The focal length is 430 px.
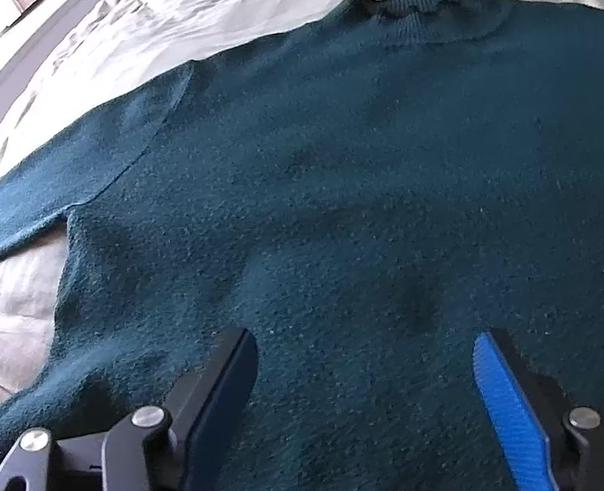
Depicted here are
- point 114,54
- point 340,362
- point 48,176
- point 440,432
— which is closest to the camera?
point 440,432

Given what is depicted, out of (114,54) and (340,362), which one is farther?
(114,54)

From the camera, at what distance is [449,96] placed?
0.25m

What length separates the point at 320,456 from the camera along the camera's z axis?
15.9 cm

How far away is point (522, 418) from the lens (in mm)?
73

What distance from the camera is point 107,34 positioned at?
0.60 meters

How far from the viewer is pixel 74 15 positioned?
1.54m

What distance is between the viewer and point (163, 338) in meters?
0.22

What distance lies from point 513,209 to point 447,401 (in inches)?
3.88

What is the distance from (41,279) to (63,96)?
1.147 ft

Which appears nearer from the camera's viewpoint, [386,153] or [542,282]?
[542,282]

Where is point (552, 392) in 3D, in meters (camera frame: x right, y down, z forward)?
(0.052, 0.033, 0.075)

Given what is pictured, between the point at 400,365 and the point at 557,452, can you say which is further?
the point at 400,365

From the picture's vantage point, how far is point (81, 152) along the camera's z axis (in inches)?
14.36

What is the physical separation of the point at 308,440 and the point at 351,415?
21mm

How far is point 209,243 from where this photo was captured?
0.24 m

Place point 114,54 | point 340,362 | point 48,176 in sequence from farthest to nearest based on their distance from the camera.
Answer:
1. point 114,54
2. point 48,176
3. point 340,362

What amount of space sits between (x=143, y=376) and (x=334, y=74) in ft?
0.79

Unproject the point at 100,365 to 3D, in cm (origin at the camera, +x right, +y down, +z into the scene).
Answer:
(-11.3, 6.6, 20.9)

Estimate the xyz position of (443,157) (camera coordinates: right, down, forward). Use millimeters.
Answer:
(78, -49, 223)

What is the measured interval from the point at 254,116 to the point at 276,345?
6.87 inches

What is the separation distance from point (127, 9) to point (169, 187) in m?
0.59

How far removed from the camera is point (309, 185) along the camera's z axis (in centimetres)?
24.3
